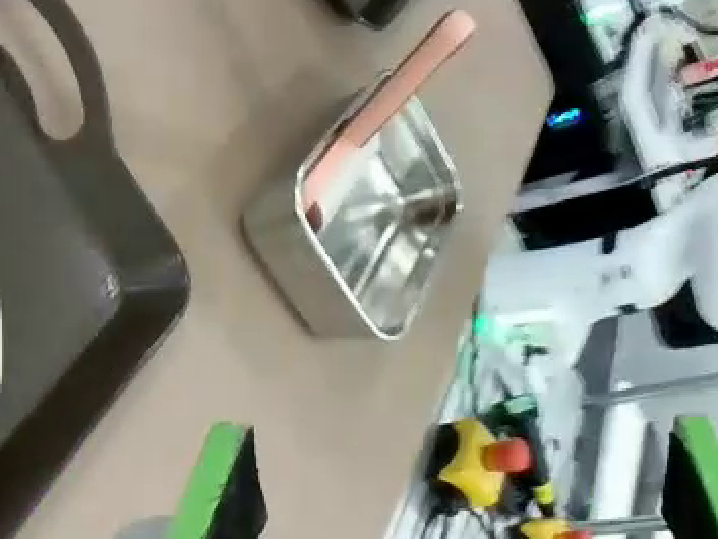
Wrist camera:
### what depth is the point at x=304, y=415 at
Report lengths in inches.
Looks like 18.0 in.

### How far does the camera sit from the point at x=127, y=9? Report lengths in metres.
The point at x=127, y=9 sits about 0.395 m away.

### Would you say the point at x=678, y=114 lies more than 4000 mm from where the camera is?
No

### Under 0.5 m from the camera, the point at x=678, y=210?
No

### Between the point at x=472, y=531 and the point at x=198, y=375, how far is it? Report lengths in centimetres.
About 58.4 cm apart.

